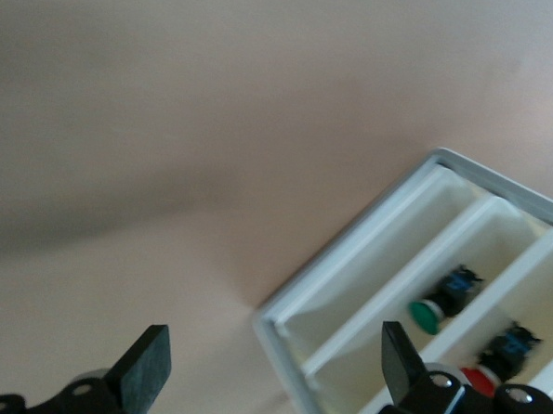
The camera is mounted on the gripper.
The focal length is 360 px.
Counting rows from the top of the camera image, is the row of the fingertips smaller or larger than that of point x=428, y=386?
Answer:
smaller
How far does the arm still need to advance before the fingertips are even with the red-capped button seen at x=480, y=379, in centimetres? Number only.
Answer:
16.3
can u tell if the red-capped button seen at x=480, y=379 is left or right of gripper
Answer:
right
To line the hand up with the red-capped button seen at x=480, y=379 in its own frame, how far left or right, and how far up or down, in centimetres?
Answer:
18.0 right, then 12.7 down
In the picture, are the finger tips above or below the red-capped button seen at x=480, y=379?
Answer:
above
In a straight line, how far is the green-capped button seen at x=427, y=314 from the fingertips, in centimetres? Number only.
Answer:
24.2
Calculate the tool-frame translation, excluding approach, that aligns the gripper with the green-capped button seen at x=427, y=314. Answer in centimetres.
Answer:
13.7 right, then 7.3 down
